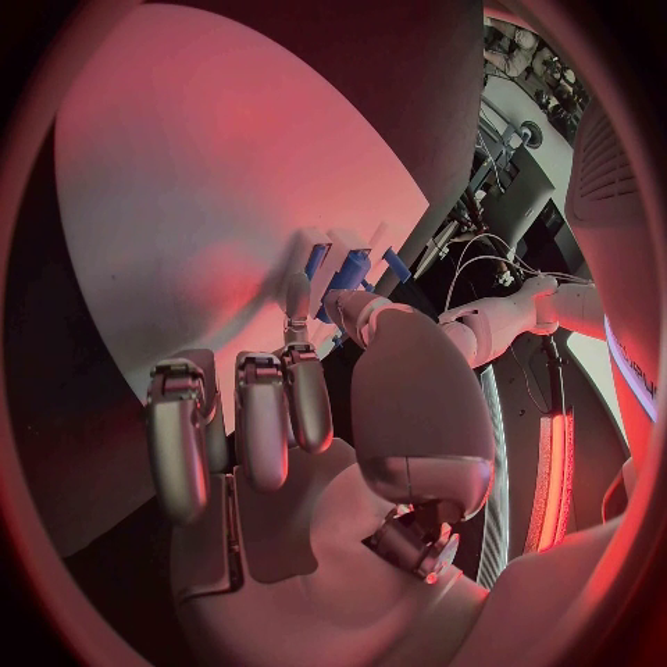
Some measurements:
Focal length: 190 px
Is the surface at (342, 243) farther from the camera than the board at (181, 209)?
yes
